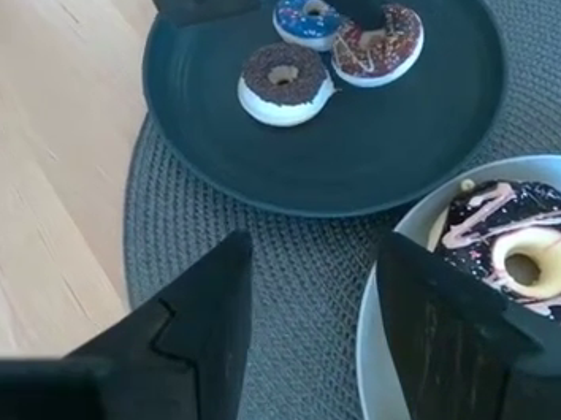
Q1. Sweeping the gripper from the image's right edge toward its left edge, which object does it meet first, the chocolate-iced donut at 530,260 or the brown mini at 284,81?
A1. the chocolate-iced donut

Q2. If the chocolate-iced donut at 530,260 were pushed farther away from the gripper in the camera view, which side of the gripper would it end up on, right or left?
A2. right

Q3. To slide the light plate at 374,355 away from the centre of the photo, which side of it should I push, left or right?
A3. left

Q4. Suppose the image is mirrored so that its top and bottom trade places. Is the light plate at 374,355 then on the right or left side?
A4. right

